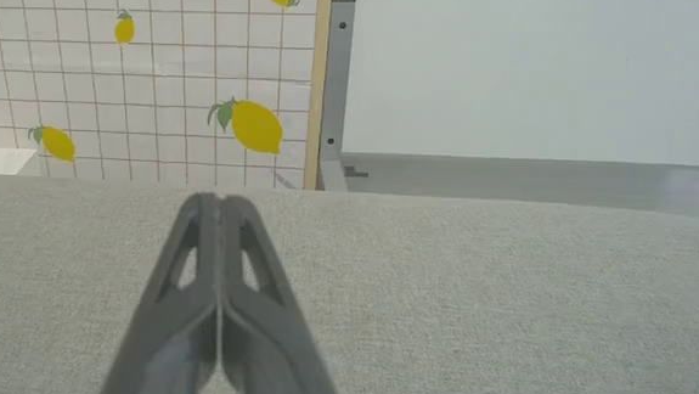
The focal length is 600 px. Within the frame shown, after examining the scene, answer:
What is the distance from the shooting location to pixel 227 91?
89.7cm

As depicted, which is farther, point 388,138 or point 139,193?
point 388,138

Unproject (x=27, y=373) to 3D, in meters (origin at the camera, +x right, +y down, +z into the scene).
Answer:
(-0.147, 0.084, 0.259)

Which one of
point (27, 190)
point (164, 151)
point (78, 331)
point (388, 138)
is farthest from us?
point (388, 138)

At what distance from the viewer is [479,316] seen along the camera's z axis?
347mm

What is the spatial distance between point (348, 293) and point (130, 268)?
125 mm

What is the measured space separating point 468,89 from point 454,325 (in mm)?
814

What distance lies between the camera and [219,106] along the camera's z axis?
2.981 ft

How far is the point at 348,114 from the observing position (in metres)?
1.109

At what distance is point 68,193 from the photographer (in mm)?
413

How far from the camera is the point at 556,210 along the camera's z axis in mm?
479

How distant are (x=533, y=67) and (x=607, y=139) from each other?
195mm

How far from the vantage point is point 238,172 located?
96.5cm

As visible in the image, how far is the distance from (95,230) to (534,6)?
865mm

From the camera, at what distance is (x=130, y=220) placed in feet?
1.264

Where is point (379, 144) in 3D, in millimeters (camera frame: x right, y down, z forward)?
(52, -97, 1138)

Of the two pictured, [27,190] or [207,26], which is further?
[207,26]

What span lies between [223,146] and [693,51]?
768 millimetres

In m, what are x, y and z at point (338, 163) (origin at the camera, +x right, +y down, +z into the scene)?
(-0.021, -0.060, 1.093)

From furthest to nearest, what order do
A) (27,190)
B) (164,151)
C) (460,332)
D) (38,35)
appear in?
(164,151)
(38,35)
(27,190)
(460,332)

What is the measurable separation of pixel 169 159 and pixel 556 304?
71.2cm

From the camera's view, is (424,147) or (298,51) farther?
(424,147)

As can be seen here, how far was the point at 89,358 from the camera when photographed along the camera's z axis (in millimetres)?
274
